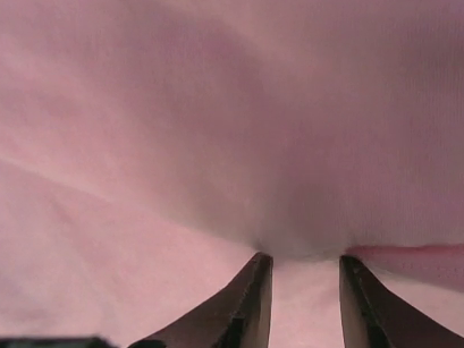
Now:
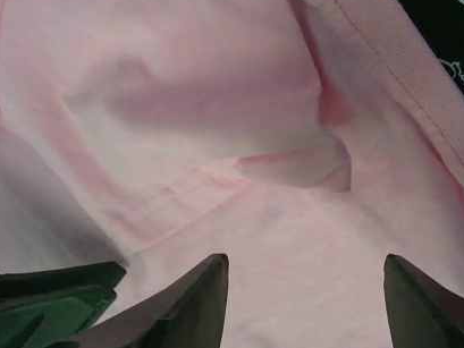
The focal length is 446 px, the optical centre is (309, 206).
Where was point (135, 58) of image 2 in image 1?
[200, 30]
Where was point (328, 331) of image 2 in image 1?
out of view
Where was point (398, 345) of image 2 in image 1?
on the gripper
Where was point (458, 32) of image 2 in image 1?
out of view
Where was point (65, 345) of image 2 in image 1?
on the gripper
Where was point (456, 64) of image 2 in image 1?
out of view
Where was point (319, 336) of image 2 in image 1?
out of view
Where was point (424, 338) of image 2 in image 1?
on the gripper
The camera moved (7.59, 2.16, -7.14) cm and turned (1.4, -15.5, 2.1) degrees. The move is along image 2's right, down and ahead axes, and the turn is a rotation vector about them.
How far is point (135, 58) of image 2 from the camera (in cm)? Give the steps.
In image 1: (200, 30)
Lens distortion: small
With the camera's turn undone = (200, 30) rotated by (-1.4, 15.5, -2.1) degrees = (317, 49)
Disparity in x = 317 - 135 = 182 px
Pixels from centre = 317 - 309 = 8 px
Depth = (focal length * move right - pixels from centre * move ahead) / disparity = (446 * 7.59 - 8 * (-7.14)) / 182 = (3385.14 - (-57.12)) / 182 = 3442.26 / 182 = 18.9 cm
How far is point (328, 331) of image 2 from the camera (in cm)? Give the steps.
In image 1: out of view, so can't triangulate
Depth by eye ~ 25.1 cm
